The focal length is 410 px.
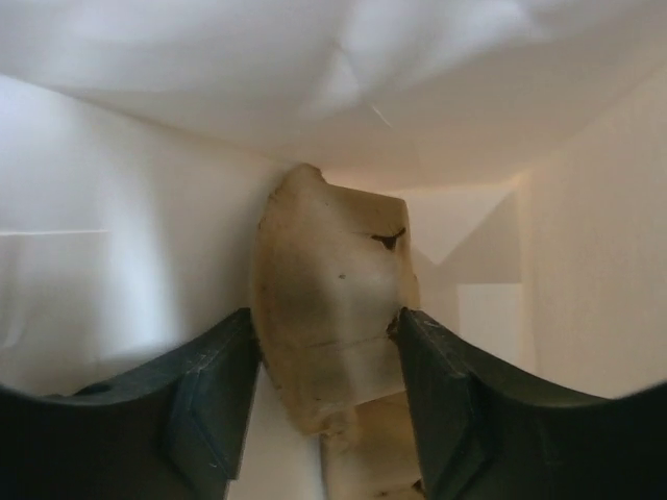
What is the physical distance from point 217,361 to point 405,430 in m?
0.10

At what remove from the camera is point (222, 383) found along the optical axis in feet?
0.33

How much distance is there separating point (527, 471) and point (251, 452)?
0.12 metres

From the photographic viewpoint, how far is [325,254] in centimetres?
13.5

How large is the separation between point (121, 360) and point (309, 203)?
0.07 m

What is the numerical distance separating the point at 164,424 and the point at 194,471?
0.02 meters

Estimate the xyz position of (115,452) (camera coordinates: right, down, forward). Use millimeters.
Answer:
(-28, 26, 52)

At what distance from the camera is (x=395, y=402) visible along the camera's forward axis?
0.16 meters

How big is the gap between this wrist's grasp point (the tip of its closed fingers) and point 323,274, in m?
0.02

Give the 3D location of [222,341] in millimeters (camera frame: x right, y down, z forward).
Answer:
(-28, 24, 107)

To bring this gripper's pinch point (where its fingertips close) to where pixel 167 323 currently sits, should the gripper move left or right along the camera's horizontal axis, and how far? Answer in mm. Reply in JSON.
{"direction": "left", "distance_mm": 42}

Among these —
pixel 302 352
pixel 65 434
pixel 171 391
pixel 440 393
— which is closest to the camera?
pixel 65 434

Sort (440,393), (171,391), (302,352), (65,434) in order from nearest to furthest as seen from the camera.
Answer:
(65,434)
(171,391)
(440,393)
(302,352)

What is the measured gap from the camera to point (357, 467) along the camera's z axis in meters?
0.16

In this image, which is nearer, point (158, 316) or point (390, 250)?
point (158, 316)

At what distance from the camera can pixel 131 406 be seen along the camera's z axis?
5.8 centimetres

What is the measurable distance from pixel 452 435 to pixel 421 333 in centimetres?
3.3

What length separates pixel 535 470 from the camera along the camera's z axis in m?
0.05

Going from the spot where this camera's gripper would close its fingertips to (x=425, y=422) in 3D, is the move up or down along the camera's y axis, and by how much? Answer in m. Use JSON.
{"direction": "down", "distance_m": 0.028}

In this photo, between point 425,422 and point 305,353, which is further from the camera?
point 305,353

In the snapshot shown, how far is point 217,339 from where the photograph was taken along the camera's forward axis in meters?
0.11

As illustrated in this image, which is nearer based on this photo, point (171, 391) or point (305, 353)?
point (171, 391)

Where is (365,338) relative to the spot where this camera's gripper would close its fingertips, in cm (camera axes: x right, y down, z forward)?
(1.4, 1.1, -1.5)

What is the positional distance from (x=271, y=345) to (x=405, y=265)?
0.176 ft

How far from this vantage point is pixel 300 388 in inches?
5.30

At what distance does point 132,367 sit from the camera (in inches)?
4.11

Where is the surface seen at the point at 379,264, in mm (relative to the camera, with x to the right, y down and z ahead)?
(16, 5, 138)
